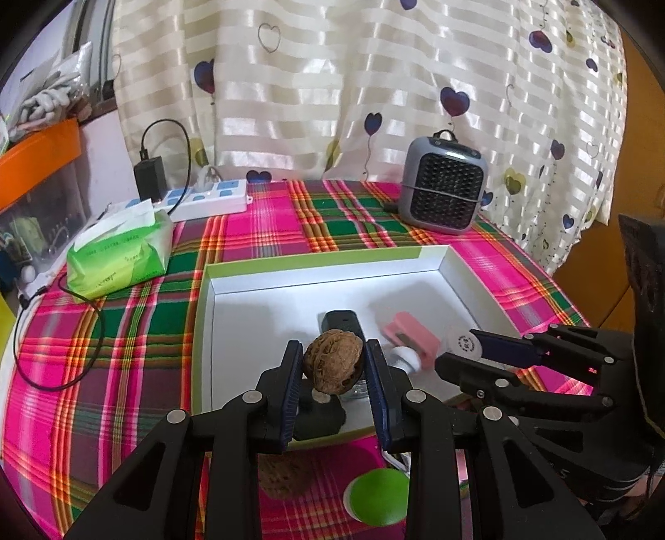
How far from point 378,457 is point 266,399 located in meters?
0.103

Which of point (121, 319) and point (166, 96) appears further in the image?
point (166, 96)

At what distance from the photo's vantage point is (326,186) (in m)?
0.441

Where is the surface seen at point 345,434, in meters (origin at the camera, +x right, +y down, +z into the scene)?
(0.006, 0.077, 0.113)

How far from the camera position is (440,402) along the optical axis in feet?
0.238

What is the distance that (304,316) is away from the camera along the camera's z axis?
0.692ft

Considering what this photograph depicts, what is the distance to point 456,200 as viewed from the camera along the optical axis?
0.308 m

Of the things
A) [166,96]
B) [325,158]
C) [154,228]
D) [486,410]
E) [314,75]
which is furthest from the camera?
[325,158]

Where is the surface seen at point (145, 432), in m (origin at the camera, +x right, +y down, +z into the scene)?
(-0.128, 0.103, 0.117)

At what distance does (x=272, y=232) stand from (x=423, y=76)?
1.332ft

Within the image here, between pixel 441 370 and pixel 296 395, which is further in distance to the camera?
pixel 441 370

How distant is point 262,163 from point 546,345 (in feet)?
1.506

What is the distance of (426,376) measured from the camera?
176mm

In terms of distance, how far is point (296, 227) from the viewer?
322 millimetres

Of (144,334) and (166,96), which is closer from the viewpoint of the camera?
(144,334)

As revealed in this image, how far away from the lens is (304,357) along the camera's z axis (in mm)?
114

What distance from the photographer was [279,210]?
1.162 feet

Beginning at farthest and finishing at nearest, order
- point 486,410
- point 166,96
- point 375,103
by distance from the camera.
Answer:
1. point 375,103
2. point 166,96
3. point 486,410

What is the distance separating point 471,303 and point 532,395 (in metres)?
0.156

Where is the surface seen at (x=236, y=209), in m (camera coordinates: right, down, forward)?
(-0.137, -0.103, 0.335)

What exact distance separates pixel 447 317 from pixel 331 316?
4.48 inches

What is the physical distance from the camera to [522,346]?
0.402 ft

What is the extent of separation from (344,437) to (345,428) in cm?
3.0
